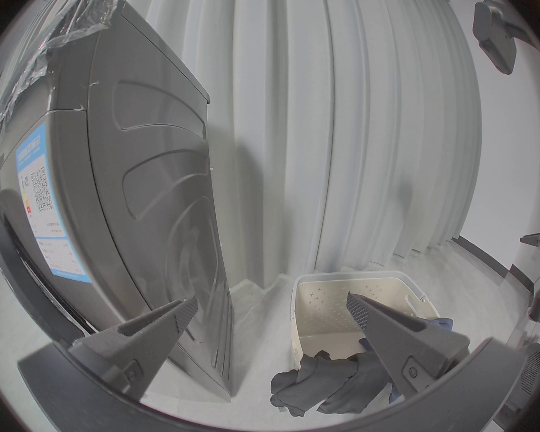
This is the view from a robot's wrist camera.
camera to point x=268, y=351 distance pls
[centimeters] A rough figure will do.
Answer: 49 cm.
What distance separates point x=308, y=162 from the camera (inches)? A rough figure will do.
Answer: 23 in.
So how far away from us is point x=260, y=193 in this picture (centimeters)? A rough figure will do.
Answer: 58 cm.
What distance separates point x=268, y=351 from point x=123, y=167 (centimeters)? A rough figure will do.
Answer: 69 cm.
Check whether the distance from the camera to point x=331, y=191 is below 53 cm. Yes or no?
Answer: No.
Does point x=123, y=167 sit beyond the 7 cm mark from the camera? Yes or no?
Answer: Yes.
